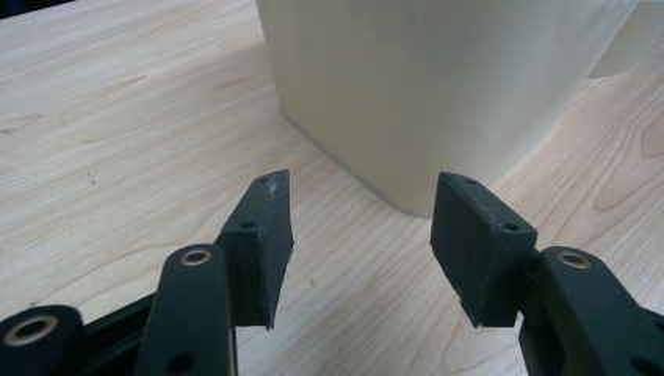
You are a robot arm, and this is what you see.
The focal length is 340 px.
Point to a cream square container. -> (423, 94)
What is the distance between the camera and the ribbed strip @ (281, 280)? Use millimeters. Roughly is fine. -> I can't spot any ribbed strip.
